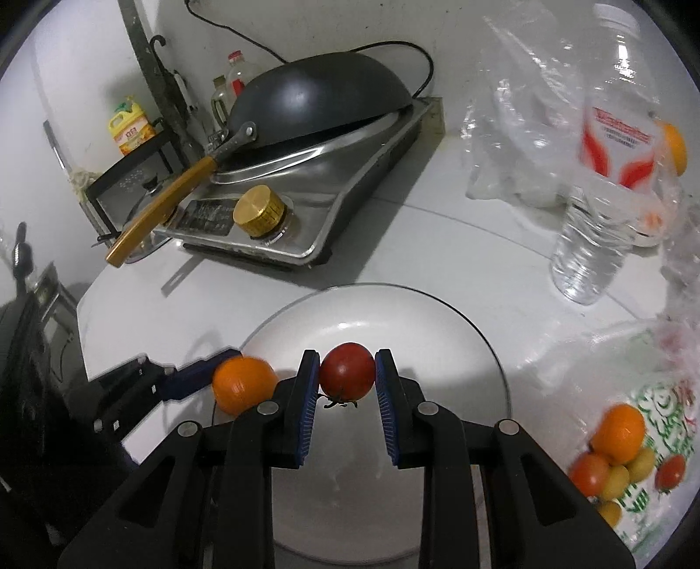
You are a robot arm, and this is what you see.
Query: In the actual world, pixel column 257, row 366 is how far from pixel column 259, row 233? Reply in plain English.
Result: Straight-line distance, pixel column 257, row 366 to pixel column 259, row 233: 103 millimeters.
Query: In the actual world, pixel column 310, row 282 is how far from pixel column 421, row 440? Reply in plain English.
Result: Straight-line distance, pixel column 310, row 282 to pixel column 421, row 440: 200 millimeters.
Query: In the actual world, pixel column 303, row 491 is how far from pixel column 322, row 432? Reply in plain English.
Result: Straight-line distance, pixel column 303, row 491 to pixel column 322, row 432: 42 millimeters.
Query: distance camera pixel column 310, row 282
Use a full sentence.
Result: Looking through the camera, pixel column 310, row 282 is about 254 millimeters away.
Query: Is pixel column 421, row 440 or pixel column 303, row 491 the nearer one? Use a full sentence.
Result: Between pixel column 421, row 440 and pixel column 303, row 491, the lens is nearest to pixel column 421, row 440.
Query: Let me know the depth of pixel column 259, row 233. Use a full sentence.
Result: From the lens, pixel column 259, row 233 is about 196 millimeters away.
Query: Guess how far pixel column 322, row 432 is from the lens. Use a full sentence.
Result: From where the picture was taken, pixel column 322, row 432 is about 153 millimeters away.
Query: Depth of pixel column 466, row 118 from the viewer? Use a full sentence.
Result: From the lens, pixel column 466, row 118 is about 222 millimeters away.
